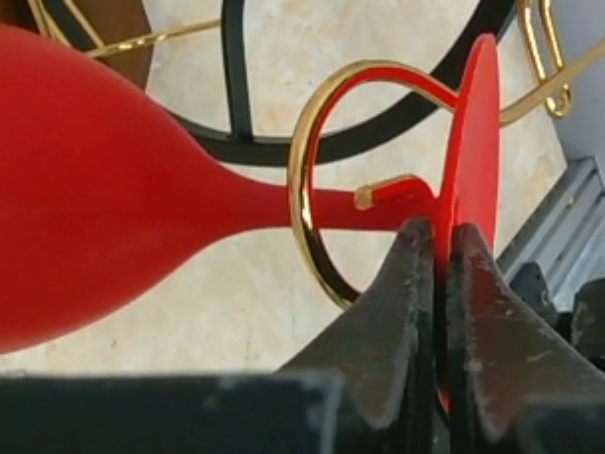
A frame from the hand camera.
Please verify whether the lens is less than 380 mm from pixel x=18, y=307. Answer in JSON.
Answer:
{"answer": true}
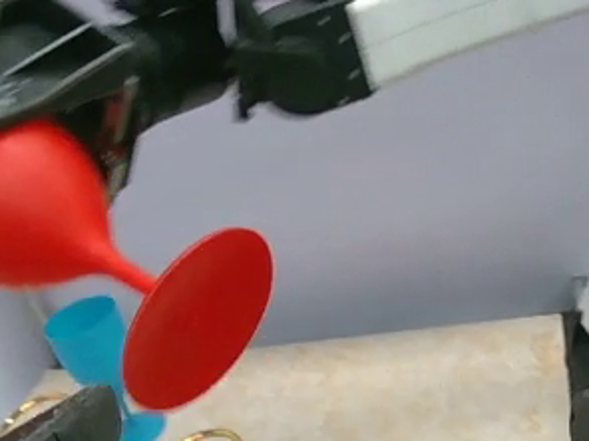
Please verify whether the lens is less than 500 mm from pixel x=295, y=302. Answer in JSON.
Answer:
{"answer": false}
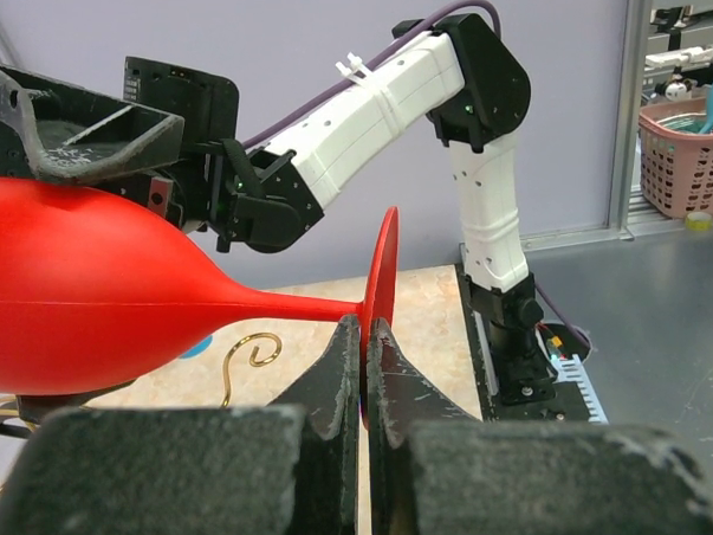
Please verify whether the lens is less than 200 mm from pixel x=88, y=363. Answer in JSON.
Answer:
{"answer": true}
